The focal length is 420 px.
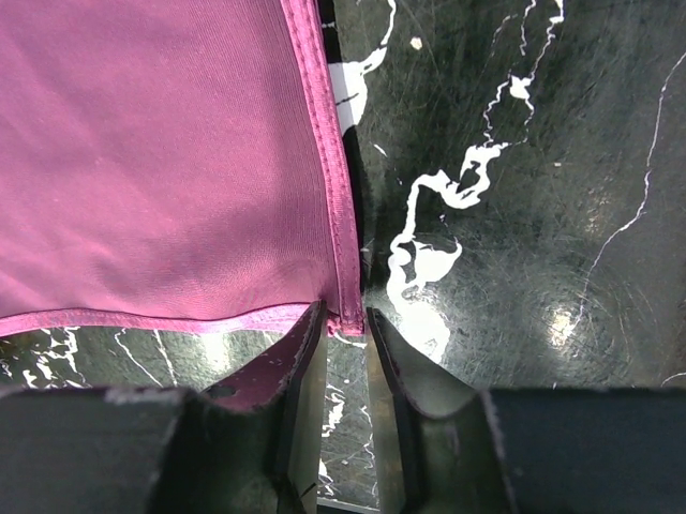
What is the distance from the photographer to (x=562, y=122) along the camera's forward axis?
0.108m

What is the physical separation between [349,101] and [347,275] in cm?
5.8

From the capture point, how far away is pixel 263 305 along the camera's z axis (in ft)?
0.551

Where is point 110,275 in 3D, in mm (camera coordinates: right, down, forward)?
(-99, 6, 174)

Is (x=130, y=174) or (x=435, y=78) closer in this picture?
(x=435, y=78)

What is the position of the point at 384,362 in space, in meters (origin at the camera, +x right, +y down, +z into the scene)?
(0.008, 0.023, 0.094)

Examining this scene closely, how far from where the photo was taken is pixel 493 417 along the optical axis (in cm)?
3.3

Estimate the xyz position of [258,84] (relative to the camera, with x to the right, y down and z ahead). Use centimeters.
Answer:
(-2.5, -4.9, 11.6)

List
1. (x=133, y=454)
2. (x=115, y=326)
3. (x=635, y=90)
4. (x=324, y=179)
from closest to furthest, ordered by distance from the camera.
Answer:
(x=133, y=454) → (x=635, y=90) → (x=324, y=179) → (x=115, y=326)

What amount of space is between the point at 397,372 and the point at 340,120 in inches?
2.83

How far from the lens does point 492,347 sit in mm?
160

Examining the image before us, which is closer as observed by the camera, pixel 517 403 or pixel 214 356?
pixel 517 403

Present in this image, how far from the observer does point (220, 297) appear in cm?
17.0

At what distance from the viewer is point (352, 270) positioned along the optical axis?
14.4 centimetres

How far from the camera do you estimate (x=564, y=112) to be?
0.106 m

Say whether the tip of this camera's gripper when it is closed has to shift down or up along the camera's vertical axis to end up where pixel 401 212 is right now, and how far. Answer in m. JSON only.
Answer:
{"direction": "up", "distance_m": 0.035}

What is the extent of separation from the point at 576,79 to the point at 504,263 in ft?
0.189

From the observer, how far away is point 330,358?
0.602 feet

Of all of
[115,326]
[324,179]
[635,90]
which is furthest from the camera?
[115,326]

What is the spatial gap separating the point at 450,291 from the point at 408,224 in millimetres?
31

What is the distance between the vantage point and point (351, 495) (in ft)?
0.850

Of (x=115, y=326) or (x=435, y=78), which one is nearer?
(x=435, y=78)

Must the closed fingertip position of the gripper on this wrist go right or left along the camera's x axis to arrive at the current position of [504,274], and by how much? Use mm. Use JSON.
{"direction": "right", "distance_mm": 54}

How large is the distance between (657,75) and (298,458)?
114 mm

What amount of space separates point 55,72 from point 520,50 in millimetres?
133

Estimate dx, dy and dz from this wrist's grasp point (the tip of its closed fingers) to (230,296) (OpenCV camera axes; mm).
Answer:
(-45, -6, 19)

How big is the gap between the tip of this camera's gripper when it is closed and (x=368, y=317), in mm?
19
